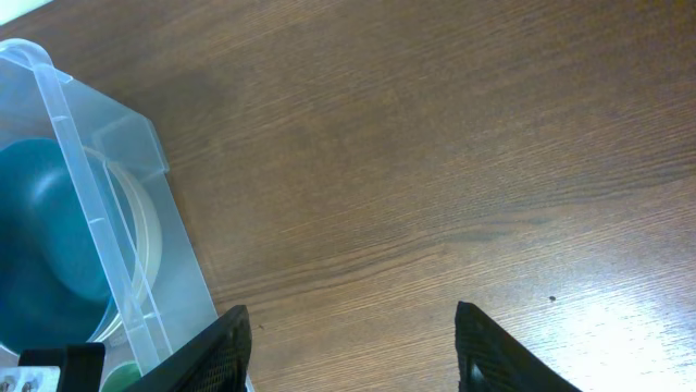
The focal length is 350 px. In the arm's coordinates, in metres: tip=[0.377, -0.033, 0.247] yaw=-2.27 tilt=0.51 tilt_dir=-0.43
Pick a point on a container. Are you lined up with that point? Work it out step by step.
Container: pixel (54, 109)
Going straight down, the gripper lands at: (383, 247)
Error right in the image ≈ -0.236 m
Error up in the image ≈ 0.106 m
Image right, in the arm's axes = (cos(yaw), sin(yaw)) = (cos(-2.27), sin(-2.27)) = (-0.644, -0.765)
Image up, in the arm's axes = (-sin(yaw), cos(yaw)) = (0.765, -0.644)
Move = error right × image right + error up × image up = -0.236 × (-0.644, -0.765) + 0.106 × (0.765, -0.644) = (0.233, 0.112) m
Goal = tip + move = (0.377, -0.033) + (0.233, 0.112) = (0.610, 0.079) m
Length of the move = √(0.233² + 0.112²) = 0.259 m
Lined up (within 0.02 m)? 0.259 ≥ 0.02, so no
